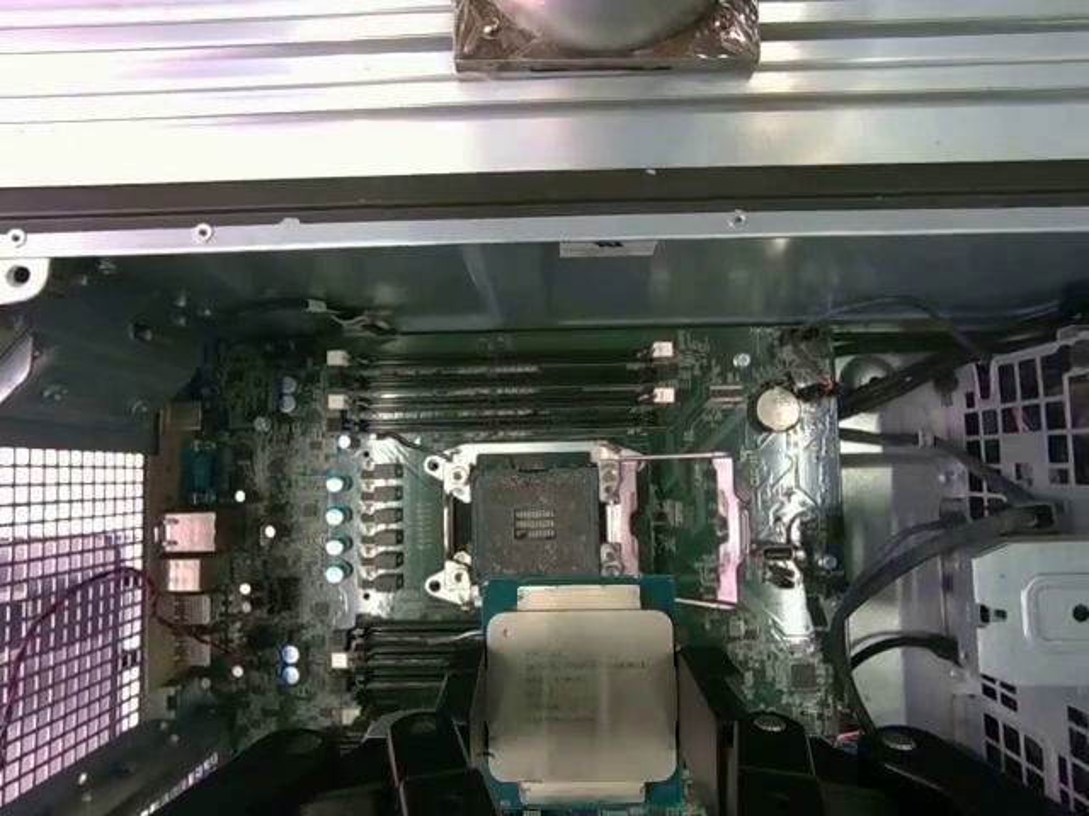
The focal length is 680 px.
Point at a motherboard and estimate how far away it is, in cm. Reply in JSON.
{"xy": [371, 476], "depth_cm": 31.7}
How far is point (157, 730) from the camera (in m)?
0.28
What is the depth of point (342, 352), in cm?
30.4
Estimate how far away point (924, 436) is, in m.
0.33
